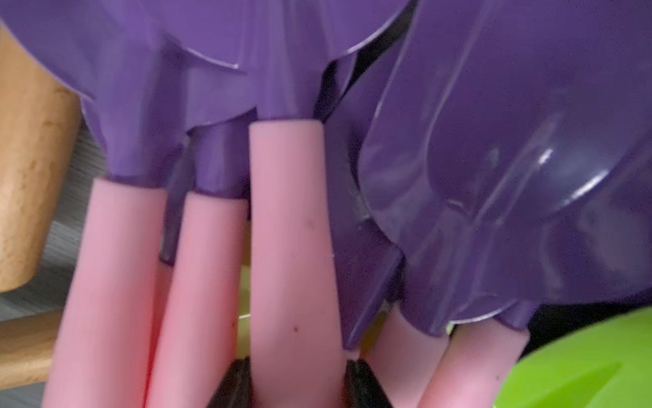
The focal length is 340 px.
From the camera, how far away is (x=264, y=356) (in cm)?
7.7

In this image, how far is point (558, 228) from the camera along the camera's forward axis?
8.7 centimetres

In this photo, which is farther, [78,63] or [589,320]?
[589,320]

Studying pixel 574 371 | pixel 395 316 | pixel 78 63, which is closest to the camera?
pixel 78 63

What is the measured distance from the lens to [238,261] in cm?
8.9

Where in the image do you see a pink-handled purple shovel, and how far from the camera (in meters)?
(290, 245), 0.076 meters

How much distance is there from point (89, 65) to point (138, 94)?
0.01 metres

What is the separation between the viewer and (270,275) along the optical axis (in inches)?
3.02

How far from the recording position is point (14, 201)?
0.09m

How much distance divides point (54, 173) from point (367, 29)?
0.10 meters

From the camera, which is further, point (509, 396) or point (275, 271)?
point (509, 396)

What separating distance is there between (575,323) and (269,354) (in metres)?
0.10

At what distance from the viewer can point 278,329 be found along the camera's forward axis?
76 mm

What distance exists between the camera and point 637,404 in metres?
0.12

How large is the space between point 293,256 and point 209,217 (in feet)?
0.08

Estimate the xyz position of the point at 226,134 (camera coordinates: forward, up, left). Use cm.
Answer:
(8.3, 1.6, 2.5)

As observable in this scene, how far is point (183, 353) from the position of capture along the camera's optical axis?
0.09 metres

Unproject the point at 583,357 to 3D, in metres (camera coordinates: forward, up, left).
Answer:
(0.115, -0.045, -0.081)
